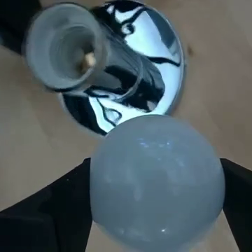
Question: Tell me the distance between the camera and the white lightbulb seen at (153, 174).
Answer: 0.083 metres

